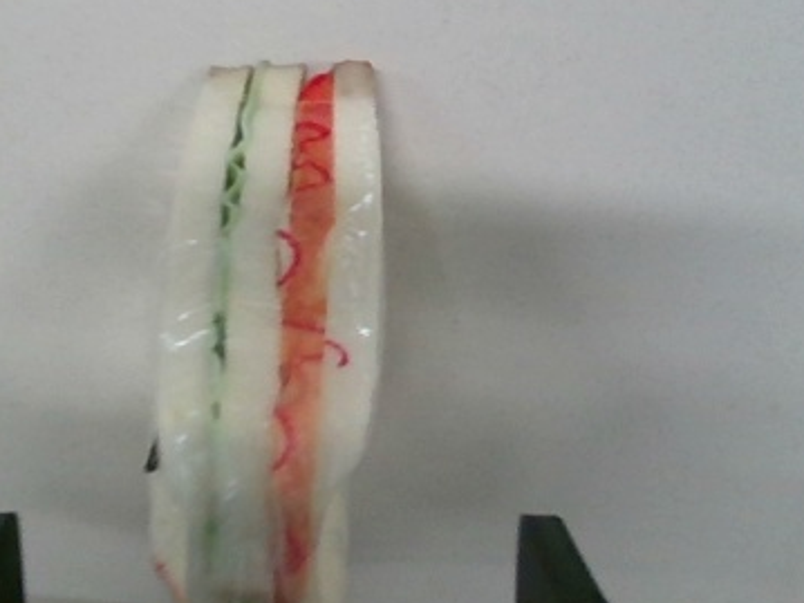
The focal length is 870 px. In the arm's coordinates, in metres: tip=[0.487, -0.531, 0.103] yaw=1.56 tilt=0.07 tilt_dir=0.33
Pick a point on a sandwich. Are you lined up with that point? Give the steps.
Sandwich: pixel (267, 397)
Going straight down, the gripper lands at: (282, 473)
Offset right in the picture ≈ -0.002 m
Offset up in the picture ≈ 0.016 m
Picture right, in the arm's axes = (cos(yaw), sin(yaw)) = (cos(1.56), sin(1.56)) = (0.011, 1.000)
Picture up, in the arm's axes = (-sin(yaw), cos(yaw)) = (-1.000, 0.011)
Move = offset right × picture right + offset up × picture up = -0.002 × (0.011, 1.000) + 0.016 × (-1.000, 0.011) = (-0.016, -0.002) m
New position = tip + move = (0.487, -0.531) + (-0.016, -0.002) = (0.471, -0.533) m
Distance to move = √((-0.016)² + (-0.002)²) = 0.016 m
Lined up (within 0.02 m)? 0.016 < 0.02, so yes
